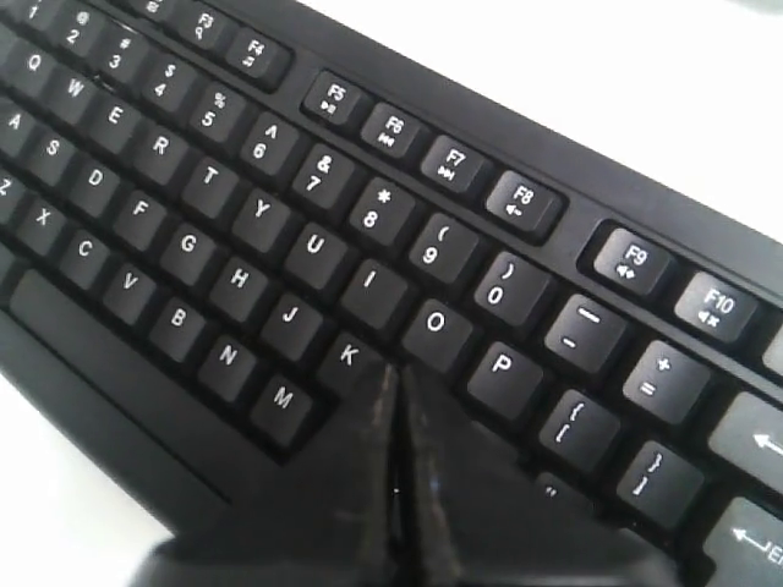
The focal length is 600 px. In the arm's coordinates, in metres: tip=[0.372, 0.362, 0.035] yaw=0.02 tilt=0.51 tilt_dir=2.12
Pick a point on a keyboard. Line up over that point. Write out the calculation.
Keyboard: pixel (257, 208)
Where the gripper would land: (425, 416)
Offset right in the picture ~ -0.048 m
Offset up in the picture ~ 0.053 m
Picture right, in the arm's axes = (cos(yaw), sin(yaw)) = (cos(0.02), sin(0.02)) = (1.000, 0.020)
Picture up, in the arm's axes = (-sin(yaw), cos(yaw)) = (-0.020, 1.000)
Move = offset right * picture right + offset up * picture up = -0.048 * (1.000, 0.020) + 0.053 * (-0.020, 1.000) = (-0.049, 0.052) m
Target = tip + move = (0.372, 0.362) + (-0.049, 0.052) = (0.323, 0.414) m
Length of the move = sqrt((-0.049)**2 + 0.052**2) = 0.071 m
Lined up already (within 0.02 m)? 0.071 >= 0.02, so no
